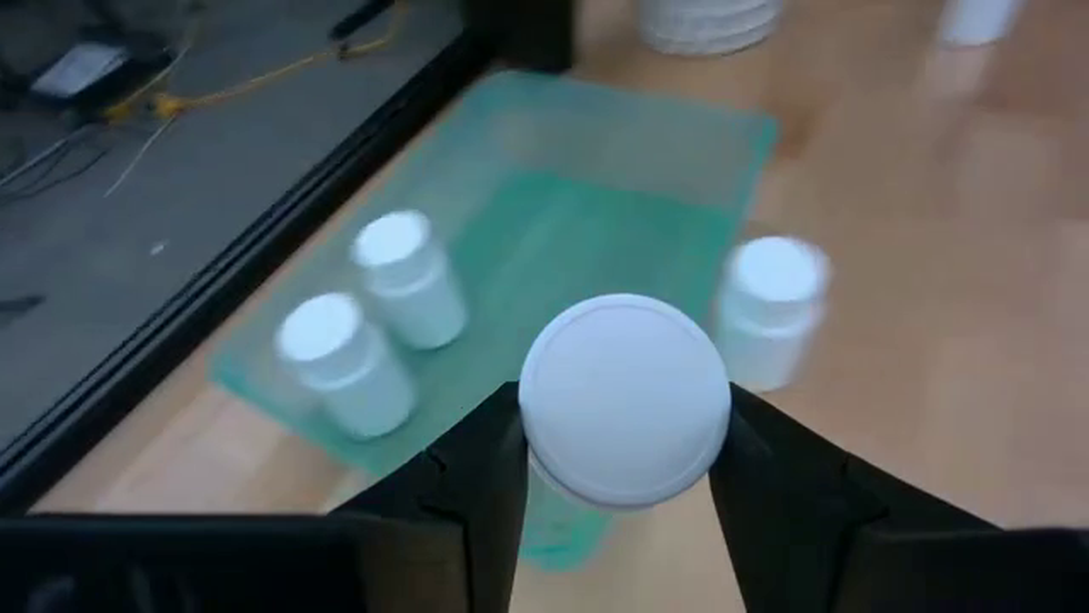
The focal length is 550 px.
### What gripper opening do I need for the small white cylindrical pill bottle located at (625, 406) in cm? Number only.
3.5

### Find the distance between the small white cylindrical pill bottle located at (625, 406) and the camera. Report lengths in cm. Number only.
9.2

